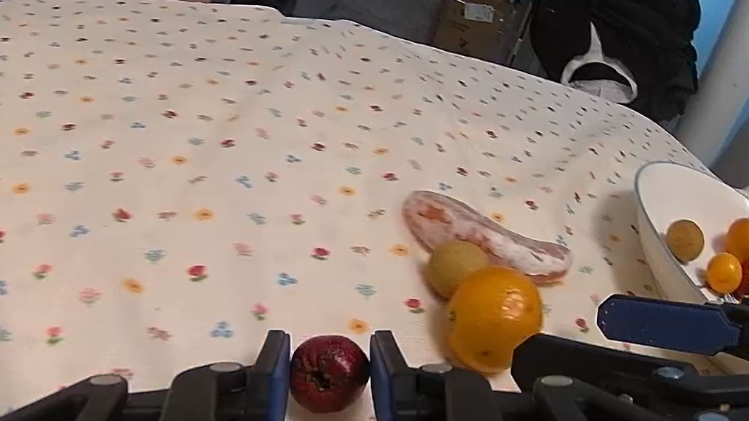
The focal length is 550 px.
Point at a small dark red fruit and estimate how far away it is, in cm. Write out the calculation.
Location: (328, 368)
Opposite edges: (329, 335), (329, 412)
Size in pixels = 412 − 335 = 77 px
Real size ≈ 2.1 cm
Distance = focal length × real size / size in pixels = 550 × 2.1 / 77 = 15.0 cm
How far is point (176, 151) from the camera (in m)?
0.264
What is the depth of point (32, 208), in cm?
21.0
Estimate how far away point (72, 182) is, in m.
0.229
